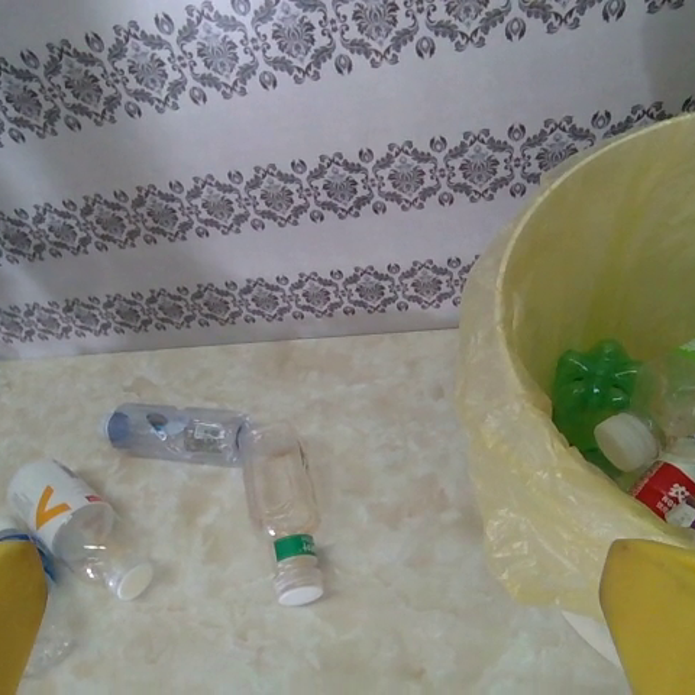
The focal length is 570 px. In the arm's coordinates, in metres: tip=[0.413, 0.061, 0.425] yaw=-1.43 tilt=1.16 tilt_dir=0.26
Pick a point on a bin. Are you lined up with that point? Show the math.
Bin: at (646, 242)
Where the gripper would land if it went straight down: below the image
Gap right in the image ~ 0.160 m
Gap up in the image ~ 0.245 m
Image right, in the arm's axes = (cos(yaw), sin(yaw)) = (cos(-1.43), sin(-1.43)) = (0.140, -0.990)
Image up, in the arm's axes = (-sin(yaw), cos(yaw)) = (0.990, 0.140)
Move = gap right * image right + gap up * image up = 0.160 * (0.140, -0.990) + 0.245 * (0.990, 0.140) = (0.265, -0.124) m
New position = tip + move = (0.413, 0.061) + (0.265, -0.124) = (0.678, -0.063) m
Length of the move = sqrt(0.265**2 + (-0.124)**2) = 0.293 m
Lined up (within 0.02 m)? 0.293 >= 0.02, so no
